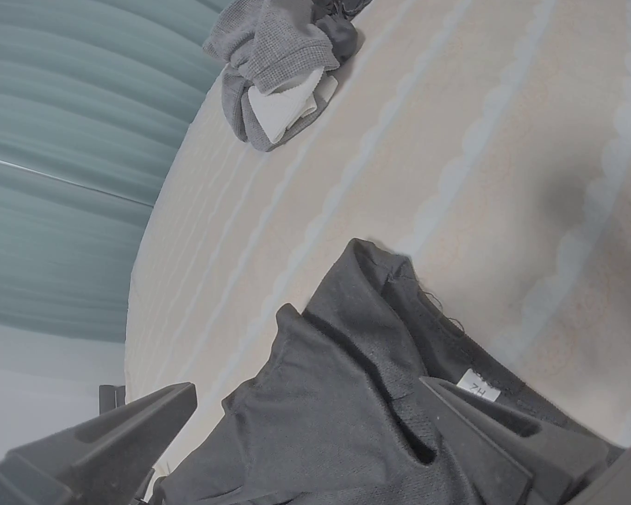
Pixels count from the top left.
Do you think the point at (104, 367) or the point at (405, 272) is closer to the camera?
The point at (405, 272)
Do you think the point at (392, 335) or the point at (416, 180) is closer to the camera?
The point at (392, 335)
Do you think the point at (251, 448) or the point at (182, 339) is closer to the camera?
The point at (251, 448)
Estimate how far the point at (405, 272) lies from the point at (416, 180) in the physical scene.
2.3 in
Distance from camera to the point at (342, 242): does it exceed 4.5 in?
Yes
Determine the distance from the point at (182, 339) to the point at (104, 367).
94.0 in
